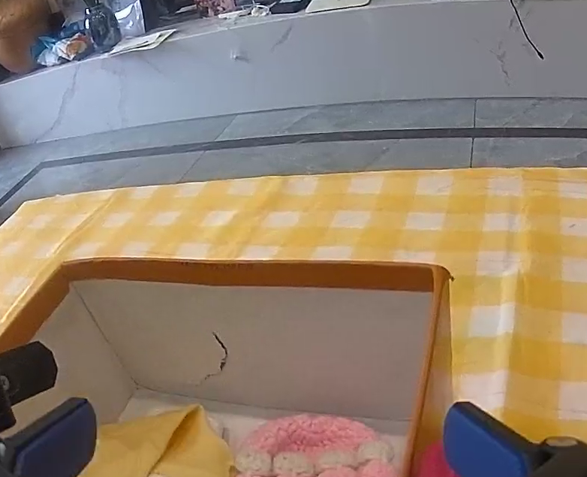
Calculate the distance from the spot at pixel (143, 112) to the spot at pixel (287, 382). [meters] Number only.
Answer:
1.71
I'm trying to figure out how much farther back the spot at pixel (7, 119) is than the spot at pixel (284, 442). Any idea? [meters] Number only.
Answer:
1.79
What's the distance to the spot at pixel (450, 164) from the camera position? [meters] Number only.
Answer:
1.23
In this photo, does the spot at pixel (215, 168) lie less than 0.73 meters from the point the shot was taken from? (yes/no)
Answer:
no
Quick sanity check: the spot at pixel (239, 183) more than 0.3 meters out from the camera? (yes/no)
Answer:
yes
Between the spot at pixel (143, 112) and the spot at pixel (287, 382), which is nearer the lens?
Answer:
spot at pixel (287, 382)
